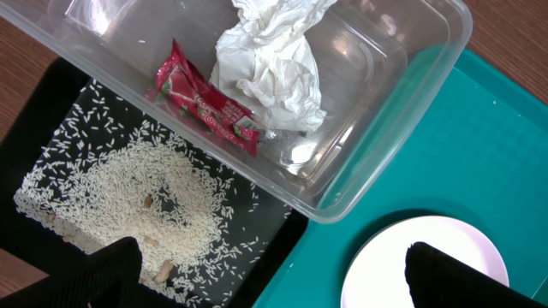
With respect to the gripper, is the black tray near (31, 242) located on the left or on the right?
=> Left
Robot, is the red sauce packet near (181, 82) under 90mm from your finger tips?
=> No
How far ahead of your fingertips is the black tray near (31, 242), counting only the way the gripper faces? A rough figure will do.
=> 6in
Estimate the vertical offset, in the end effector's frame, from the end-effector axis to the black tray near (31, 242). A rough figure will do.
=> Down 5in
